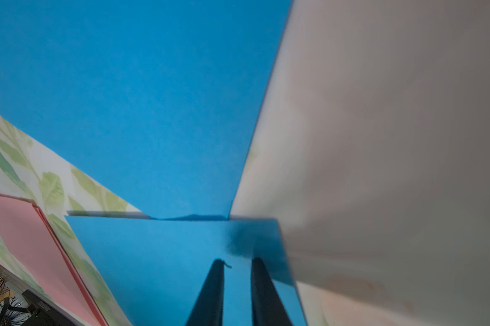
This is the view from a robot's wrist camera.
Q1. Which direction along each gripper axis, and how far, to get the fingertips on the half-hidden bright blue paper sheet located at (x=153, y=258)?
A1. 5.8 cm left, 4.0 cm down and 3.3 cm forward

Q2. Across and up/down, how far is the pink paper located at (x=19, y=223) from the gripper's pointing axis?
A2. 26.6 cm left and 10.4 cm down

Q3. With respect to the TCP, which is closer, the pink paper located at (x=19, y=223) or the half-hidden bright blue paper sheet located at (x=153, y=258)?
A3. the half-hidden bright blue paper sheet

